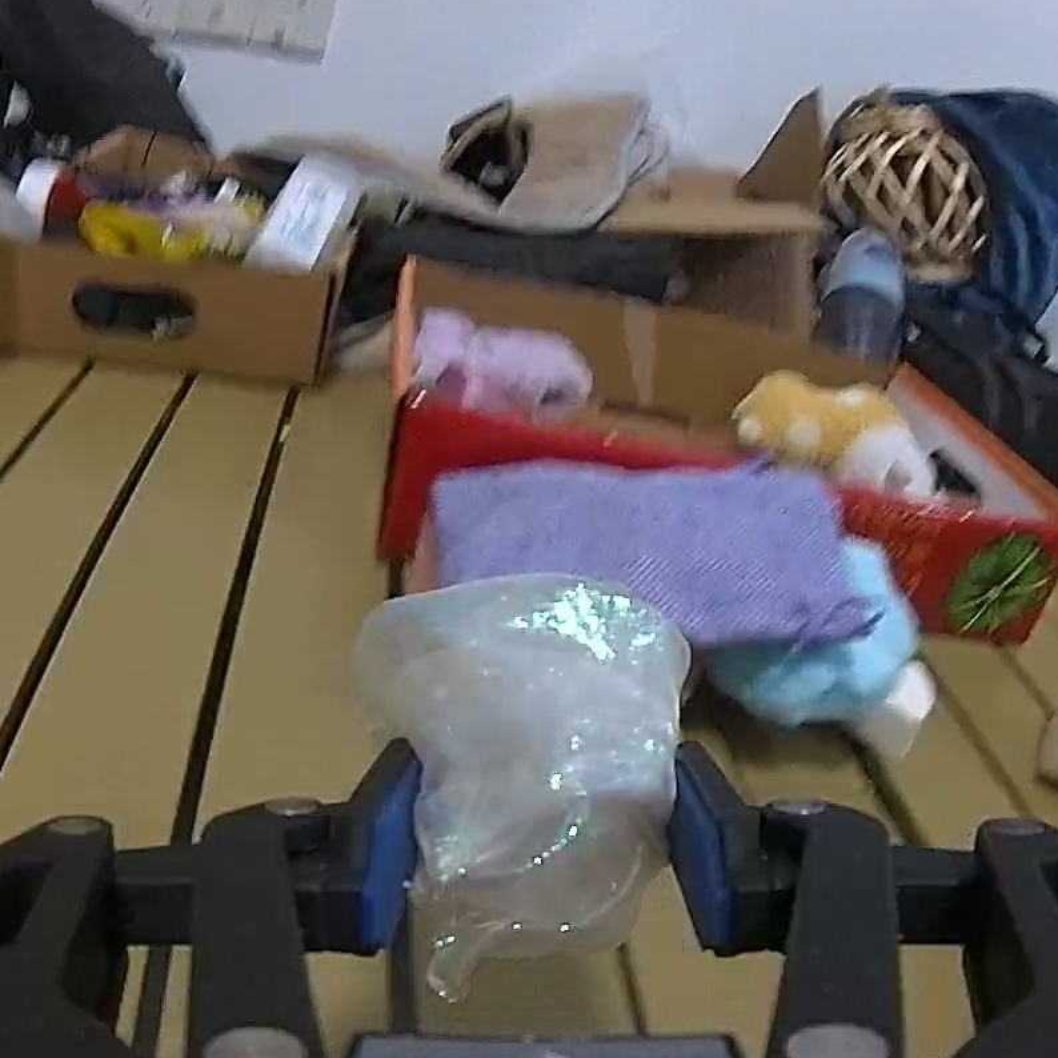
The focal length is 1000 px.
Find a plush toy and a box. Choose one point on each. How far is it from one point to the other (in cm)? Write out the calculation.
Plush toy: at (846, 433), depth ≈ 56.1 cm
Box: at (980, 572), depth ≈ 43.4 cm
Gap across the image ≈ 8.0 cm
Depth gap = 56.1 - 43.4 = 12.7 cm
Straight-line distance = √(gap across the image² + depth gap²) = √(8.0² + 12.7²) = 15.0 cm
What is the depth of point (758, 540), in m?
0.321
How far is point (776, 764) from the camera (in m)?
0.344
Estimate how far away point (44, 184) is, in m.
0.506
